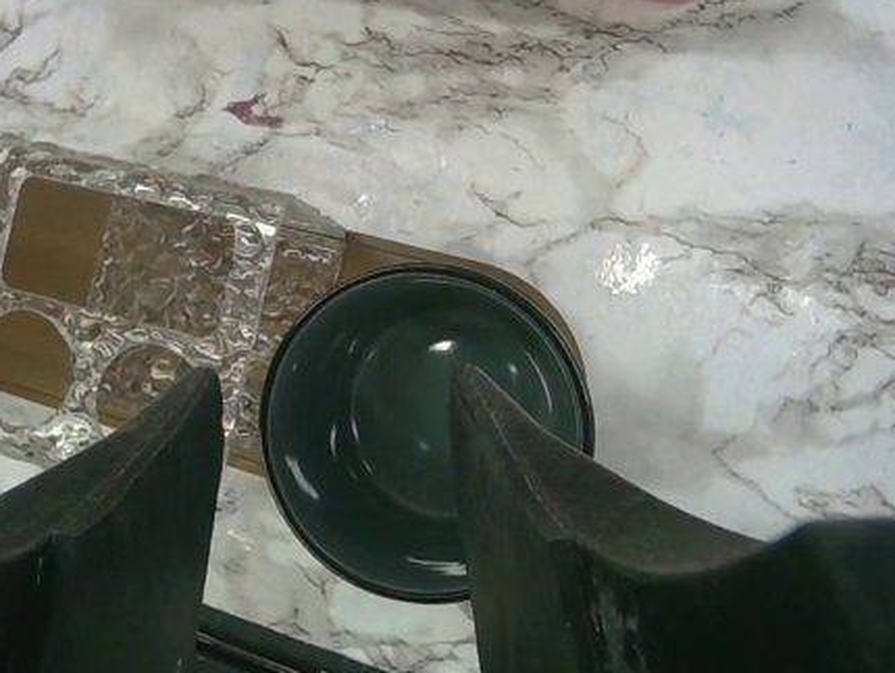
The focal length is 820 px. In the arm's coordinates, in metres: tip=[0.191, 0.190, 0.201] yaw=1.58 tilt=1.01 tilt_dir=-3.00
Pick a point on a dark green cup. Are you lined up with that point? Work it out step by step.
Dark green cup: pixel (356, 390)
Going straight down, the gripper lands at: (451, 387)
Offset right in the picture ≈ -0.029 m
Offset up in the picture ≈ 0.000 m
Picture right, in the arm's axes = (cos(yaw), sin(yaw)) = (cos(1.58), sin(1.58)) = (-0.009, 1.000)
Picture up, in the arm's axes = (-sin(yaw), cos(yaw)) = (-1.000, -0.009)
Move = offset right × picture right + offset up × picture up = -0.029 × (-0.009, 1.000) + 0.000 × (-1.000, -0.009) = (0.000, -0.029) m
Target = tip + move = (0.191, 0.190) + (0.000, -0.029) = (0.191, 0.161) m
Length of the move = √(0.000² + (-0.029)²) = 0.029 m
Lined up (within 0.02 m)? 0.029 ≥ 0.02, so no
